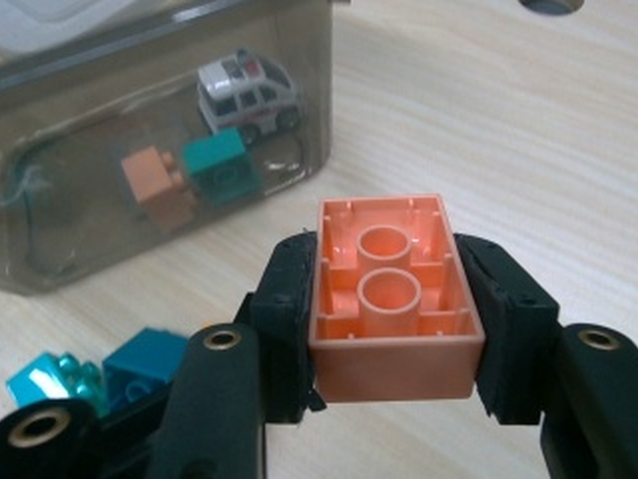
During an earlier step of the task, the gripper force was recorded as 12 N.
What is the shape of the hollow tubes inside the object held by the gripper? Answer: The hollow tubes are cylindrical.
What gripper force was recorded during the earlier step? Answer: 12 N
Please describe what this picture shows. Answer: A black gripper holds an orange toy brick above a light wood-grain surface, with teal bricks nearby and a transparent container holding a toy vehicle and two more bricks.
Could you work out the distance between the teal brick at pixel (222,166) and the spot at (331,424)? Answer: They're about 13.1 cm apart.
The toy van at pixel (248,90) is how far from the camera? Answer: It's about 17.9 cm away.
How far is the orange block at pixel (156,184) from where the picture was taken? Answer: Roughly 20.3 cm.
